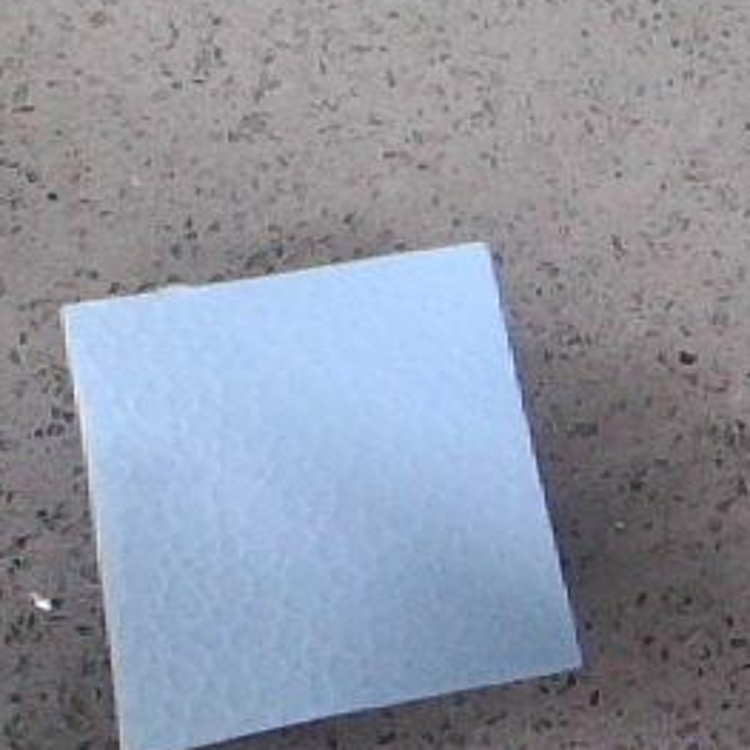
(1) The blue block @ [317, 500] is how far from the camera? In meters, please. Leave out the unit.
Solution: 0.183
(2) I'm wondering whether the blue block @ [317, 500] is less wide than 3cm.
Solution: no
